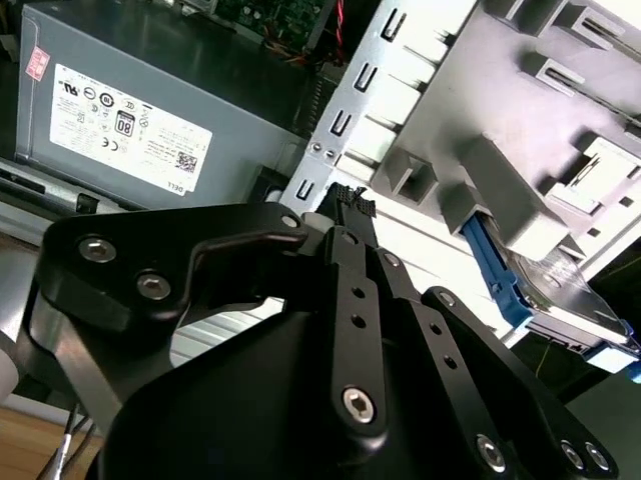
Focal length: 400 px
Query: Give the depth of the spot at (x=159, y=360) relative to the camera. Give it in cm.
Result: 7.1
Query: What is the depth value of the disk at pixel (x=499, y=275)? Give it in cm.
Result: 28.4
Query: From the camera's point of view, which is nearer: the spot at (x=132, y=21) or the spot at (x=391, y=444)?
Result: spot at (x=391, y=444)
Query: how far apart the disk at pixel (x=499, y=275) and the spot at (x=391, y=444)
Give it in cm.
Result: 24.6
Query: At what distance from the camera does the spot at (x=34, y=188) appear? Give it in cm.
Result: 20.9
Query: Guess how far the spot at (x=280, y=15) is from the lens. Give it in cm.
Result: 28.7
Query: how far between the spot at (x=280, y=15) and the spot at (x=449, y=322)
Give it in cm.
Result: 26.5
